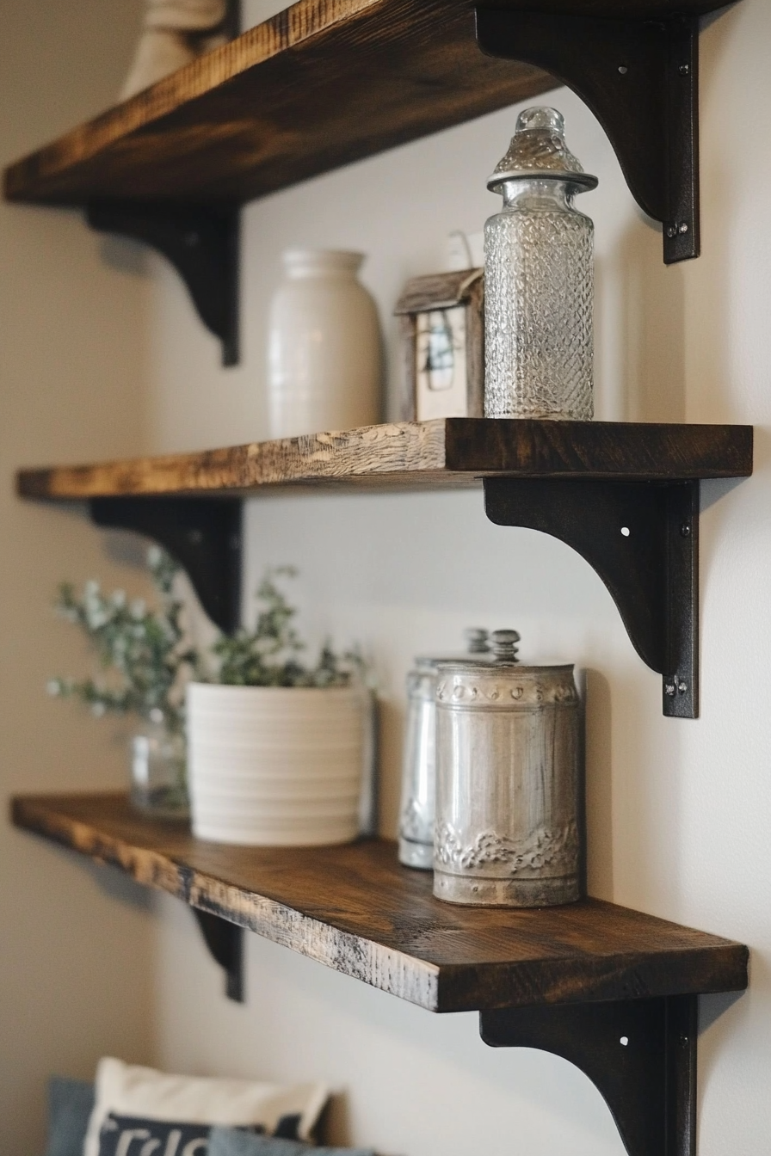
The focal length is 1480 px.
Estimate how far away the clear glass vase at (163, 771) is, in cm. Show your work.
Edge pixels: (155, 710), (161, 817)
Physical span ≈ 13.6 cm
Span in the image = √((161 − 155)² + (817 − 710)²) = 107 px
Depth = focal length × physical span / span in the image = 1480 × 13.6 / 107 = 188.1 cm
